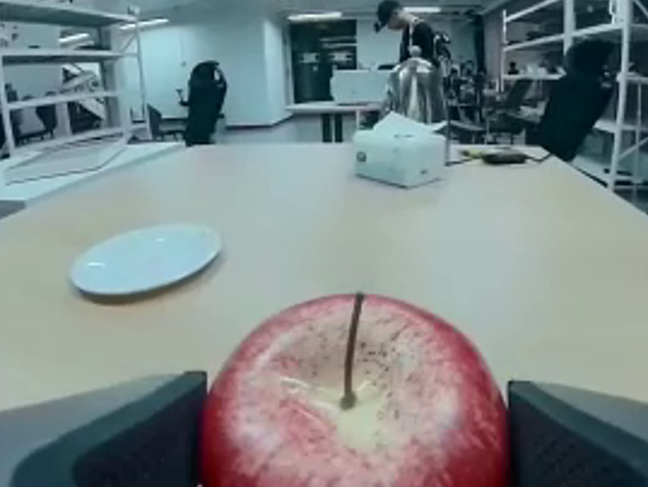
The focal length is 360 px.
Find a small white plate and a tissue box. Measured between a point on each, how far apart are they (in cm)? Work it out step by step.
Small white plate: at (140, 261), depth ~ 34.0 cm
Tissue box: at (401, 150), depth ~ 55.2 cm
Gap across the image ~ 32.2 cm
Depth gap = 55.2 - 34.0 = 21.2 cm
Total distance = sqrt(gap across the image**2 + depth gap**2) = sqrt(32.2**2 + 21.2**2) = 38.6 cm
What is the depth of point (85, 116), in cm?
415.1
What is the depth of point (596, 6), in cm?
304.3
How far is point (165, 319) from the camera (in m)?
0.254
